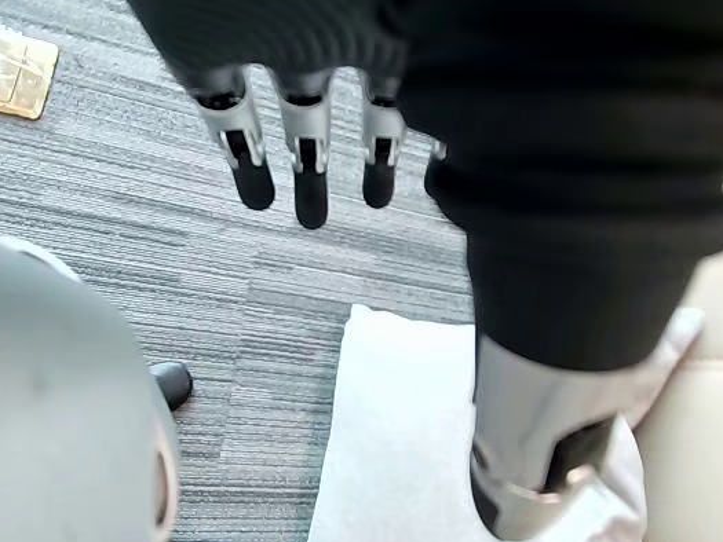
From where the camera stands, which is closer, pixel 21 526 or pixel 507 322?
pixel 507 322

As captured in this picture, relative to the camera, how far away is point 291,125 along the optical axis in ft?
0.487

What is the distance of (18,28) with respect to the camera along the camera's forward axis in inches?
22.07

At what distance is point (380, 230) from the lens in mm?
675

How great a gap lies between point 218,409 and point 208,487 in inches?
3.71

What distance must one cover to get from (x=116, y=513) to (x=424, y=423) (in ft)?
1.070

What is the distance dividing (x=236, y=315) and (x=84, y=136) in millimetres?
311

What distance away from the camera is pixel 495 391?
76 mm

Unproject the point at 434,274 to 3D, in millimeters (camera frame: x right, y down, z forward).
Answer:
(121, 5, 689)

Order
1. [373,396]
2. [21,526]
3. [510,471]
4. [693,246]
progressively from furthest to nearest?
[373,396], [21,526], [510,471], [693,246]

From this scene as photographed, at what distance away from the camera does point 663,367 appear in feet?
1.225

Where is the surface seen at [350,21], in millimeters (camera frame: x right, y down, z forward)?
(-2, -37, 64)

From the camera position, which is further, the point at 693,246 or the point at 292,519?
the point at 292,519

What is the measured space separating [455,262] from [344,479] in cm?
38.9

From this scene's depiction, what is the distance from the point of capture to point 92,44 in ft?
1.927

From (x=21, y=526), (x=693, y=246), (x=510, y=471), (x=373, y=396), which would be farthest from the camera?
(x=373, y=396)

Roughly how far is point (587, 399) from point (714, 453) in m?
0.390

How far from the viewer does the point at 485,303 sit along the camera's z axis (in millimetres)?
70

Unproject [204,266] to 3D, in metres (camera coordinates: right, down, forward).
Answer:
(-0.217, -0.007, 0.571)

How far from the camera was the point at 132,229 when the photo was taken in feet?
1.805

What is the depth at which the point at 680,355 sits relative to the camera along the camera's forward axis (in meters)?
0.373

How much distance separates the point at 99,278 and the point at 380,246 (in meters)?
0.394

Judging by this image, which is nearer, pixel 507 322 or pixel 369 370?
pixel 507 322
